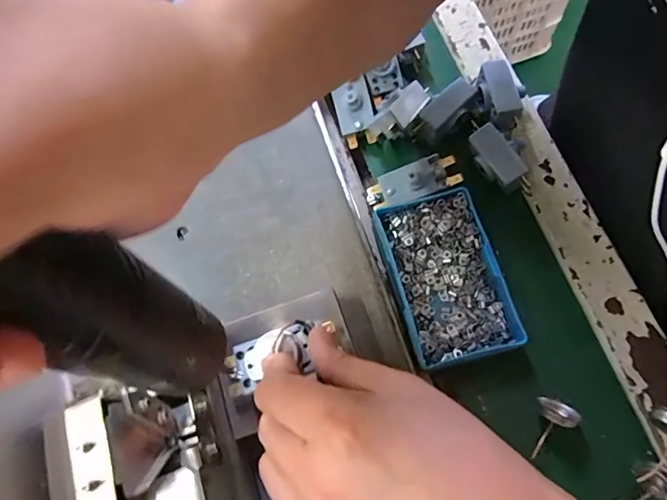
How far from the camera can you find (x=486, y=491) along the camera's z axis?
17.2 centimetres

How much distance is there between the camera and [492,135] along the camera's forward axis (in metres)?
0.33

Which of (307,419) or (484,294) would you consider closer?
(307,419)

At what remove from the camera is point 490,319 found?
312 mm

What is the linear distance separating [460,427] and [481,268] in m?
0.15

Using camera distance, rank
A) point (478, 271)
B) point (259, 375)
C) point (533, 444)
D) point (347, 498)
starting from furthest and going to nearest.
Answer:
1. point (478, 271)
2. point (533, 444)
3. point (259, 375)
4. point (347, 498)

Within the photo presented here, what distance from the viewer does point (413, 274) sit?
0.32 meters

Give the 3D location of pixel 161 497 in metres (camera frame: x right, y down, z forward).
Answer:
(-0.076, 0.109, 0.203)

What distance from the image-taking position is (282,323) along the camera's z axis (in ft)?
0.91

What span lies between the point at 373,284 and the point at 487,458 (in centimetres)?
14.4

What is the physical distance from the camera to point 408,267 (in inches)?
12.77

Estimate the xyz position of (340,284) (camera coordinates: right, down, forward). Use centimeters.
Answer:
(0.5, 2.3, 30.7)

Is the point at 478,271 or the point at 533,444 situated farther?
the point at 478,271

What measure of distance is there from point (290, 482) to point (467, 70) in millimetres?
338

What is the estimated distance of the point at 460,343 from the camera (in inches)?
11.95

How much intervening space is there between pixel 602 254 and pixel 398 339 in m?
0.16

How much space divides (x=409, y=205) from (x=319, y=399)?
184mm

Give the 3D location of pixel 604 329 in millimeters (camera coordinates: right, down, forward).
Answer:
(179, 52, 305)

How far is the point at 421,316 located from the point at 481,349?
0.04m

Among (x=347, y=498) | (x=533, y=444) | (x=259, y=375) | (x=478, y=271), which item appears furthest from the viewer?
(x=478, y=271)

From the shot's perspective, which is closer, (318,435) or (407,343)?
(318,435)

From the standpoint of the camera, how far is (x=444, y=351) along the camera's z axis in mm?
301

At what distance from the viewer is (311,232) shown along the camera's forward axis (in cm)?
32.2
